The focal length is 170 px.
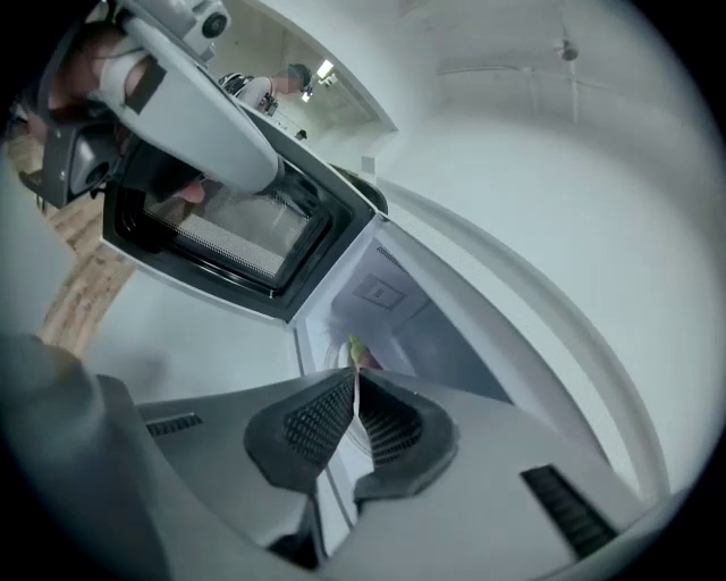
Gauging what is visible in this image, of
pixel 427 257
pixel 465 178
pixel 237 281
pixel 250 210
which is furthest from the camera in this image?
pixel 465 178

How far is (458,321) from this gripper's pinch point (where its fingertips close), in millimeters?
90

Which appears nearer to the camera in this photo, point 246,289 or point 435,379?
point 246,289

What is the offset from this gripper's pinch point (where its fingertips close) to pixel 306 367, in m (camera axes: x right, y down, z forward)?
(-0.074, 0.069, 0.135)

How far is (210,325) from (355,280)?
0.240 meters

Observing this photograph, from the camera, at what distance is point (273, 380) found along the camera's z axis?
0.218m

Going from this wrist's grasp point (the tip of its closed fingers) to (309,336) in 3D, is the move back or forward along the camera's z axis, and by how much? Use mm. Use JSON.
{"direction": "forward", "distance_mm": 160}

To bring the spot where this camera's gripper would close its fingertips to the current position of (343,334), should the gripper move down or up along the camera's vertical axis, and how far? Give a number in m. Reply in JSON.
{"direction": "down", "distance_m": 0.038}

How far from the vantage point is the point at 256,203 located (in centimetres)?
18.2

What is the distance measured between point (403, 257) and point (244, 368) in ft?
0.837

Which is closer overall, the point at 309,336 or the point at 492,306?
the point at 492,306

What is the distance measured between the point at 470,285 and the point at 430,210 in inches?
65.90

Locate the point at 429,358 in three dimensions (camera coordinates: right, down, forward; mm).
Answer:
(164, 170, 375)

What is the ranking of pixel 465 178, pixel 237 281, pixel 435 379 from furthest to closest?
pixel 465 178, pixel 435 379, pixel 237 281

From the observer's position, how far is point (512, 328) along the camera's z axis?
93 mm

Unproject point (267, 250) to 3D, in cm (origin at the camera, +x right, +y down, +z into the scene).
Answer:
(-13.3, -5.2, 22.5)

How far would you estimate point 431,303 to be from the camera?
0.409m

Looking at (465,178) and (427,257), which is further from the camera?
(465,178)

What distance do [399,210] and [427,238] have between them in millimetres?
551

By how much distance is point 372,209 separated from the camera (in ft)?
0.710

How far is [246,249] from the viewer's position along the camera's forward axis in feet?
0.703

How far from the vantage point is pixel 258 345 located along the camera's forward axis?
0.243 meters

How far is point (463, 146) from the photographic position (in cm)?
126.9

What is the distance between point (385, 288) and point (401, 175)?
1941 millimetres

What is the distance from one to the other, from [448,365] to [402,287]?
0.205 metres

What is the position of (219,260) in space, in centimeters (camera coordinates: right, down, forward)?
(-20.3, -3.8, 20.6)

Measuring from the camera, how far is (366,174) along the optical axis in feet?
7.256
